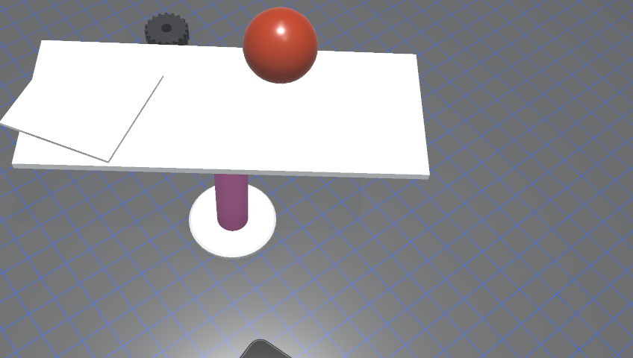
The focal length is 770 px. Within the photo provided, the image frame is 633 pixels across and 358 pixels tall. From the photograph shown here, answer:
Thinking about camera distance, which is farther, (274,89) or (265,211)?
(265,211)

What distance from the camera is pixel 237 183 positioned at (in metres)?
0.651

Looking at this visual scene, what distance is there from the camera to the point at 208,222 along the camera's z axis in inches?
28.31

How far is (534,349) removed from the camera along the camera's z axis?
2.238 ft

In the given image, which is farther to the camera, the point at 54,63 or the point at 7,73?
the point at 7,73

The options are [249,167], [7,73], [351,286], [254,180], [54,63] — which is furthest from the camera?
[7,73]

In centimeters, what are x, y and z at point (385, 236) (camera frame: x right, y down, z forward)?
(6.6, 5.5, 73.4)

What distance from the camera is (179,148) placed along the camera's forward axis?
0.556 metres

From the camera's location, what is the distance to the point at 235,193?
66.2 centimetres

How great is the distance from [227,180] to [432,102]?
0.284 m

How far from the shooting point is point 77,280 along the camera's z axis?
2.252ft

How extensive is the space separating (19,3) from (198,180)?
315mm

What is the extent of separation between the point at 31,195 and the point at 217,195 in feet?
0.630

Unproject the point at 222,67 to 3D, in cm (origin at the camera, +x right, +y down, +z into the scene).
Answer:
(-7.4, -8.7, 60.0)

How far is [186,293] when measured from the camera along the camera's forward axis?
2.255 ft

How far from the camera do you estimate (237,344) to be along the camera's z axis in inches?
26.19

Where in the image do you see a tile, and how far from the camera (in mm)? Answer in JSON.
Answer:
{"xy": [83, 101], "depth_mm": 569}

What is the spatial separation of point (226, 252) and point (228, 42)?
0.870 ft

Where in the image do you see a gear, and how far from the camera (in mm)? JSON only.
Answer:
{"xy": [167, 30], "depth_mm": 848}

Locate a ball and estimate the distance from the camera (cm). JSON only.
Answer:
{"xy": [280, 45], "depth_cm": 55.1}
